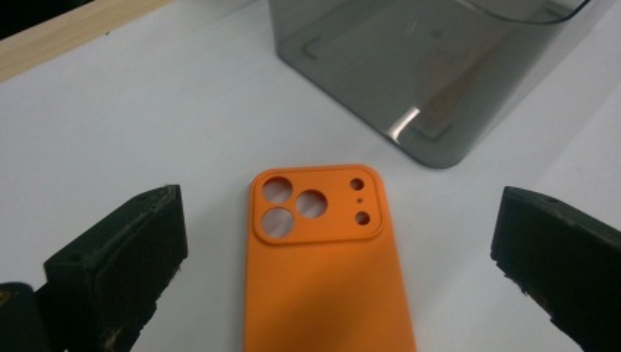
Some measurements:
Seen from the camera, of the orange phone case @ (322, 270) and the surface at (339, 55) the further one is the surface at (339, 55).
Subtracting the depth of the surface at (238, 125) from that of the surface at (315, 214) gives -43 mm.
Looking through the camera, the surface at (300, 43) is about 211 mm away.
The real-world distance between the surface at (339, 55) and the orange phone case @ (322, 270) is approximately 123 mm.
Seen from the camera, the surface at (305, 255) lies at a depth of 156 mm.
